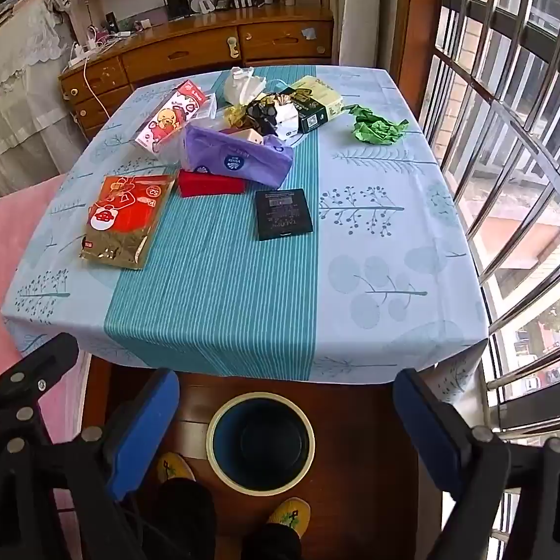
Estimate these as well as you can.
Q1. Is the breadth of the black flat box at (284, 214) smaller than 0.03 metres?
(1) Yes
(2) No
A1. 2

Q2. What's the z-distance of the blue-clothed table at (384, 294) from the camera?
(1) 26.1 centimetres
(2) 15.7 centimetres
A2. 1

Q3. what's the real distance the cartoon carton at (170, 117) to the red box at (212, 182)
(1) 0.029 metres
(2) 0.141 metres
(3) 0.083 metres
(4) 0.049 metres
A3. 2

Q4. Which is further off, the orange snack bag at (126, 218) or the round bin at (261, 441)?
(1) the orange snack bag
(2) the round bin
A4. 2

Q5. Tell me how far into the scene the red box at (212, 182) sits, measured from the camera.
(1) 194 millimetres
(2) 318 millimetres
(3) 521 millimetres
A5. 2

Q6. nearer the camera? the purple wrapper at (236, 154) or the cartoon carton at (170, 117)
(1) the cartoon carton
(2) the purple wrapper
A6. 2

